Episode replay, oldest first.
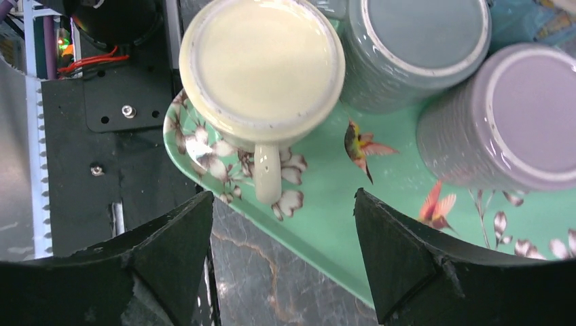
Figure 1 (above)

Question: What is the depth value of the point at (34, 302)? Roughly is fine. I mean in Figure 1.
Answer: ~48 millimetres

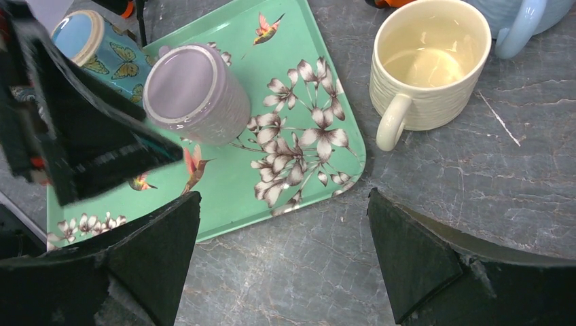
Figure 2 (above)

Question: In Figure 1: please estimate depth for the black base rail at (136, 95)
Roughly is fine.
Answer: ~243 millimetres

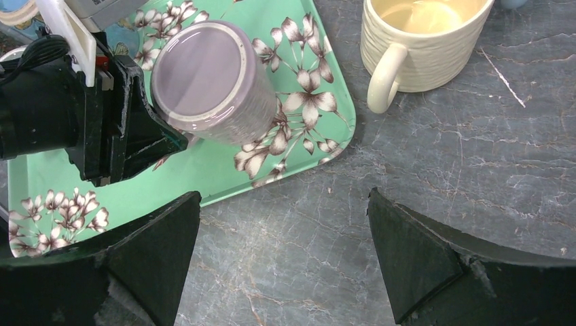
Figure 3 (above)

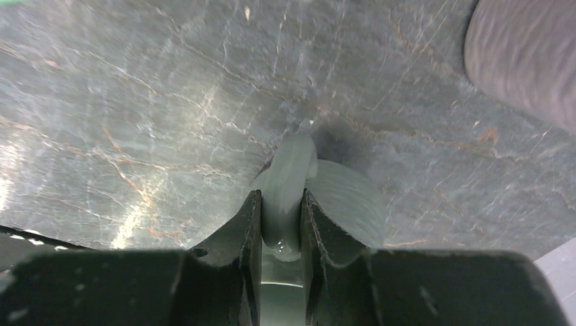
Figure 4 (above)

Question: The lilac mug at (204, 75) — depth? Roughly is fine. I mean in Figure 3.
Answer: ~247 millimetres

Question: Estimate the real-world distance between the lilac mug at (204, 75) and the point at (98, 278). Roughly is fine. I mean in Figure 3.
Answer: ~207 millimetres

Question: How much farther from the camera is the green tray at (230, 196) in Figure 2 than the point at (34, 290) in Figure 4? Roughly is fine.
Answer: 324 millimetres

